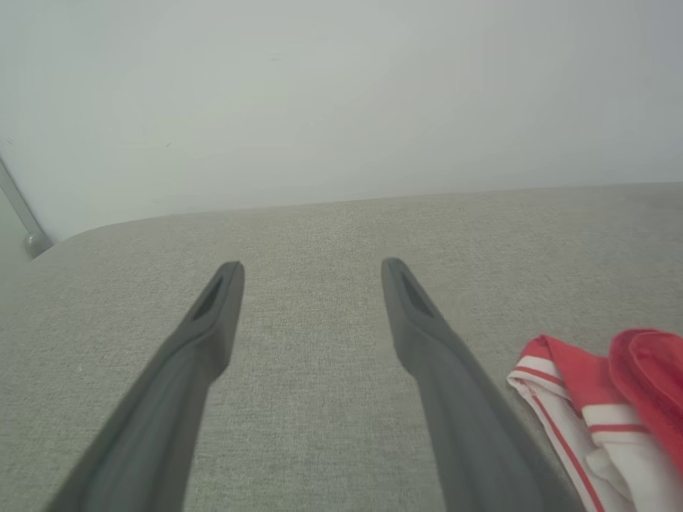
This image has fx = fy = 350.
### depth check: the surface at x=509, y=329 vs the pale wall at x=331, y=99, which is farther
the pale wall at x=331, y=99

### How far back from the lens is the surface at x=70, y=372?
240 mm

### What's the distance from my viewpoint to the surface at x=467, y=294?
272 mm

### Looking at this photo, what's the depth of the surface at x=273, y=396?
214 mm

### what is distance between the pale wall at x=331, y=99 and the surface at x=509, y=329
467 mm

